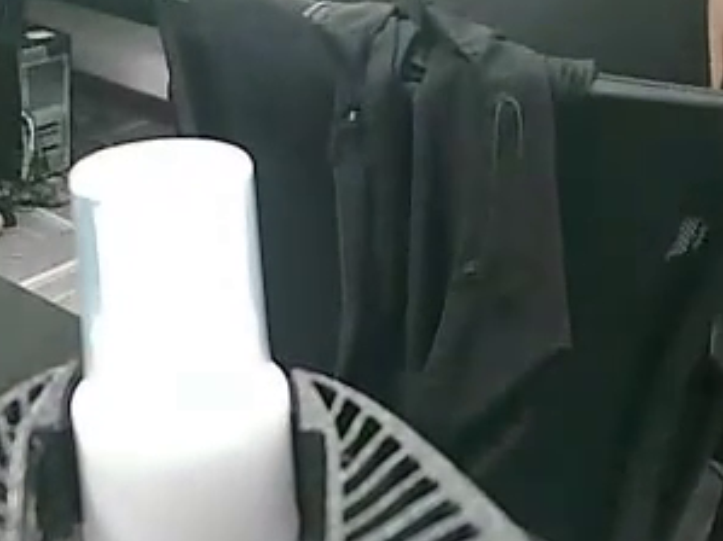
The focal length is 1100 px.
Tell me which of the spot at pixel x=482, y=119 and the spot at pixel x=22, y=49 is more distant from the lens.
The spot at pixel x=22, y=49 lies farther out.
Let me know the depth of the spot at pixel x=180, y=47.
Around 80.5 cm.
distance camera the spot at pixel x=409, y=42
Its depth is about 68.1 cm.
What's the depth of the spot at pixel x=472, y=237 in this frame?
Maybe 71.4 cm.
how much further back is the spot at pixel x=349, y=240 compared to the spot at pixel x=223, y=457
It's 63.7 cm farther away.
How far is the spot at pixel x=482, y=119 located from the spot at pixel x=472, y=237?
roughly 8.1 cm
